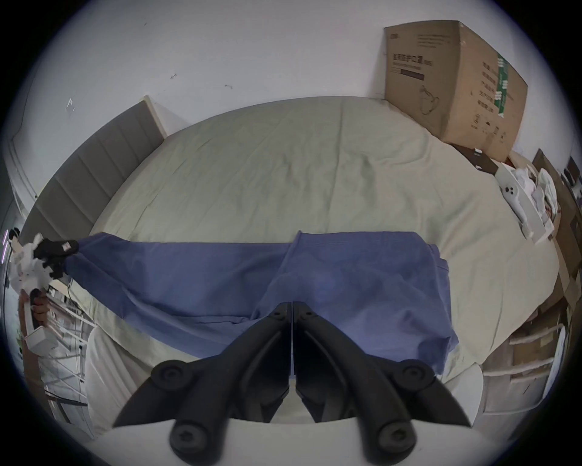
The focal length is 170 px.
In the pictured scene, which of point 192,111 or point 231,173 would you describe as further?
point 192,111

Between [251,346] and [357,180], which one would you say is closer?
[251,346]

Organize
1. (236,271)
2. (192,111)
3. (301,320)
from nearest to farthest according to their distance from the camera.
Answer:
(301,320)
(236,271)
(192,111)

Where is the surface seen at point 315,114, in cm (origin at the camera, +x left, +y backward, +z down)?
(-9.6, -55.9, -45.9)

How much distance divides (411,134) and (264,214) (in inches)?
21.65

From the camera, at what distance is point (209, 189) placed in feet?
1.152

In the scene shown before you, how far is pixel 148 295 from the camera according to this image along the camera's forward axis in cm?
21.7

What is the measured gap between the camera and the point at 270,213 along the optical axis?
280mm

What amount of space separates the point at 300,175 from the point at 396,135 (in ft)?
1.183

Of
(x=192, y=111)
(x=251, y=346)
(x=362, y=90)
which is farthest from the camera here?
(x=192, y=111)

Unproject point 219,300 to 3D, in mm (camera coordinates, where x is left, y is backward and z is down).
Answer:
(92, -199, 87)

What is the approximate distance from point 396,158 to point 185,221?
1.595 feet

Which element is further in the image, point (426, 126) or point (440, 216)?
point (426, 126)

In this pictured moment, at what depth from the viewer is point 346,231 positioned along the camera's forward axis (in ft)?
0.783

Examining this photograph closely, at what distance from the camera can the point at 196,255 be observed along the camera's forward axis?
0.824 feet

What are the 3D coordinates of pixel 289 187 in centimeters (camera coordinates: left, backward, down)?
(0.2, -31.1, -8.6)

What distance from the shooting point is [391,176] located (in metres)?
0.296

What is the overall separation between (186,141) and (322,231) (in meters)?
0.795

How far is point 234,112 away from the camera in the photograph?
0.804 metres

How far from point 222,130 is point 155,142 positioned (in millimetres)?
685

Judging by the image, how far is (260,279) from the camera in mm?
206

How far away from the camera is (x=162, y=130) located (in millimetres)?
877

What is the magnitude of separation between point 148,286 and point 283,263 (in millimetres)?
251
